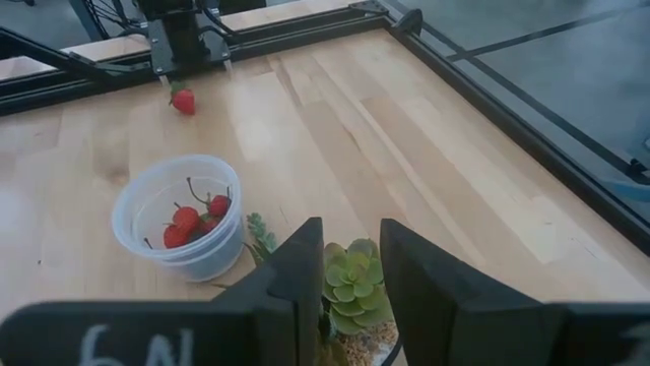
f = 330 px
1. From the camera's view, does putting your hand on the left side of the plant near (352, 284) and pushing move the plant near (352, 284) toward the strawberry near (181, 101)?
No
2. A stop to keep the strawberry near (181, 101) from being dragged toward the gripper should go on which side of the strawberry near (181, 101), right or left, in the camera's view?
Right
